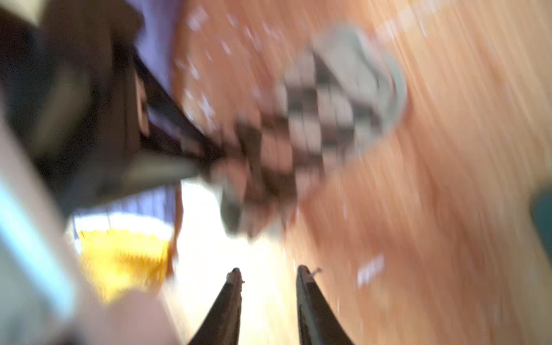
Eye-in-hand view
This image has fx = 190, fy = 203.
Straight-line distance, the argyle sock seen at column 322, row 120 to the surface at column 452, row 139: 10.9 cm.
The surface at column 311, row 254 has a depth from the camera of 16.8 cm.
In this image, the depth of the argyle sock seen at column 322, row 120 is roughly 16.5 cm.
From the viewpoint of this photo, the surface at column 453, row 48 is 16.1 cm away.
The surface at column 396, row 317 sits 16.4 cm from the camera.
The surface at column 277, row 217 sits 16.9 cm from the camera.
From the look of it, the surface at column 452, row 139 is 16.1 cm from the camera.
